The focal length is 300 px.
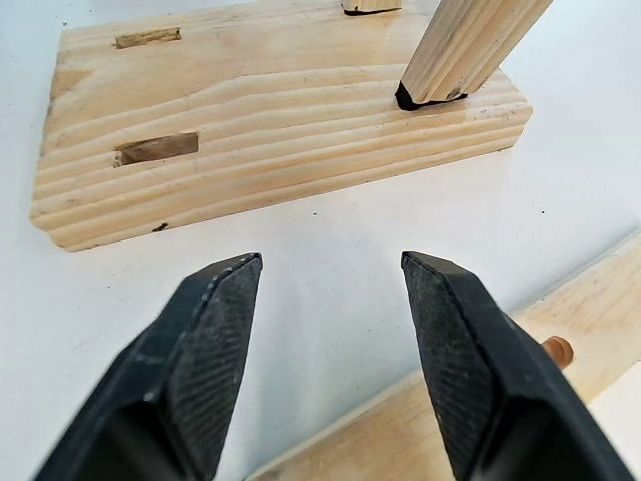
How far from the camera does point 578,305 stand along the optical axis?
0.12m

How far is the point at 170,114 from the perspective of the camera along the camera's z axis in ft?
0.48

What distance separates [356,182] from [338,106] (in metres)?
0.04

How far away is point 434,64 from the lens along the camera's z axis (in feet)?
0.42

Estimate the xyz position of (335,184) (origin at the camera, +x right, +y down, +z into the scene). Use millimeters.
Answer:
(3, -32, 155)

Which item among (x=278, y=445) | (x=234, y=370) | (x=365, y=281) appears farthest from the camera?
(x=365, y=281)

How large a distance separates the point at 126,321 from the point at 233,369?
2.93 inches

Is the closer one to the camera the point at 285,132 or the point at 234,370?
the point at 234,370

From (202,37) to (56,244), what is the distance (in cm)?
13.3

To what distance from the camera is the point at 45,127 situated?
141mm

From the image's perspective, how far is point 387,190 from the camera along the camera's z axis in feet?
0.52

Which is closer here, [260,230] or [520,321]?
[520,321]

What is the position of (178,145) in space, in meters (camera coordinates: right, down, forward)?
(-0.068, -0.046, 0.138)

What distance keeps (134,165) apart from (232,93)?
5.9cm

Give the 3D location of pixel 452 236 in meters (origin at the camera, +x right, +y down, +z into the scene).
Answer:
(0.060, -0.005, 0.147)

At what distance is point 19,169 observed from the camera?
15.8 centimetres

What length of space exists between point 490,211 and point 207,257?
0.14 meters

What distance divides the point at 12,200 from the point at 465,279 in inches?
8.16

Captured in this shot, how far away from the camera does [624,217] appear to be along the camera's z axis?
0.507 feet

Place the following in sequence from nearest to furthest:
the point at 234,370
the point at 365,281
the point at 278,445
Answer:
the point at 234,370 < the point at 278,445 < the point at 365,281

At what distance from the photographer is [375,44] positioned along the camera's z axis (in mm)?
175

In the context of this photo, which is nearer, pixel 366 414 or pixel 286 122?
pixel 366 414

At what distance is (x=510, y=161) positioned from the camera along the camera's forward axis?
17.0cm
